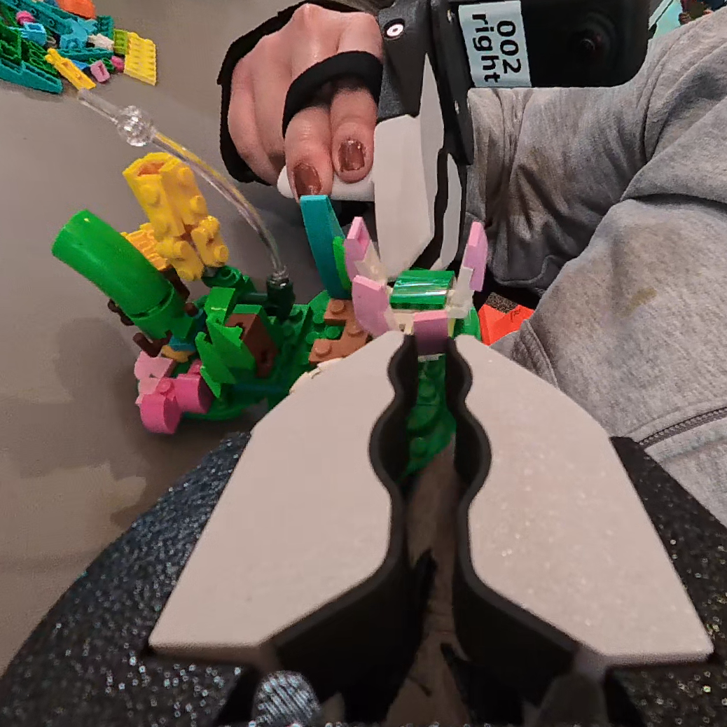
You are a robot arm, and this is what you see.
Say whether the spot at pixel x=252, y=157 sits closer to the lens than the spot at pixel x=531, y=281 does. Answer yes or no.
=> yes
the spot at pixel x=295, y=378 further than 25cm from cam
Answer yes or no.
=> no
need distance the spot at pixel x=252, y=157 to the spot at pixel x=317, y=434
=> approximately 19.1cm
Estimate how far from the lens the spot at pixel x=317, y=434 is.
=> approximately 9.6cm
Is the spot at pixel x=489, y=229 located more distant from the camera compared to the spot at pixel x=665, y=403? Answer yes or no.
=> yes
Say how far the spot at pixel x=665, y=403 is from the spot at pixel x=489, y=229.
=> approximately 25.0cm
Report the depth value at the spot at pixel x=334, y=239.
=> approximately 16.2cm
